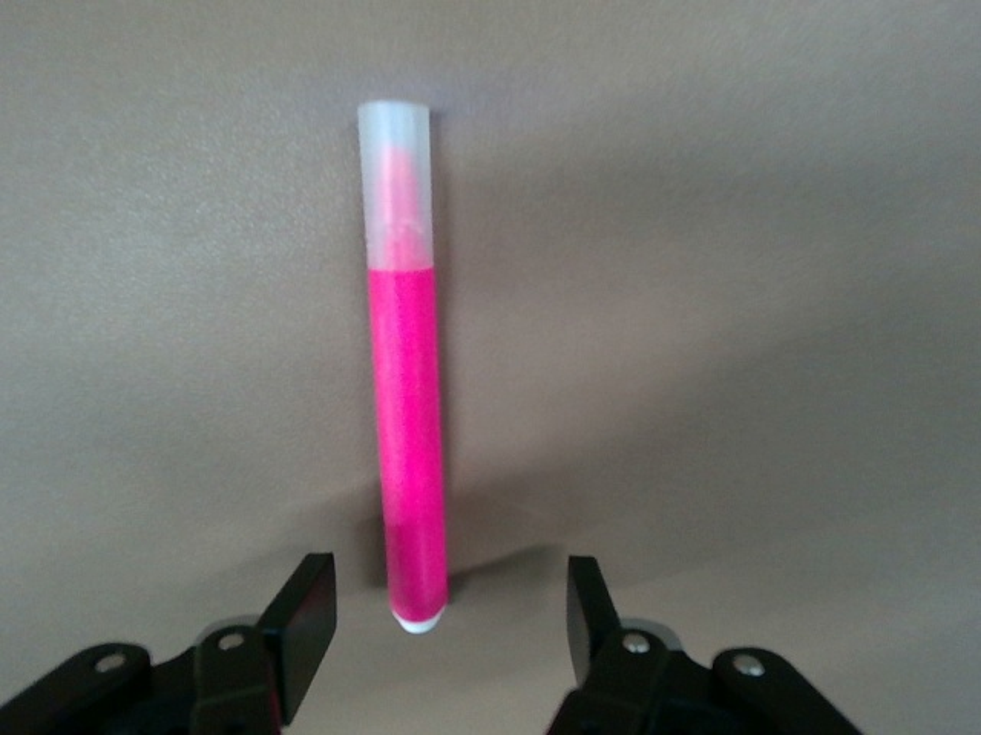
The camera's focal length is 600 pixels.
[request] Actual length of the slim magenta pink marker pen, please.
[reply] 0.13m
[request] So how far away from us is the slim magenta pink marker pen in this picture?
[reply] 0.13m
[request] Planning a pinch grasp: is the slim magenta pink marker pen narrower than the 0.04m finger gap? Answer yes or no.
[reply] yes
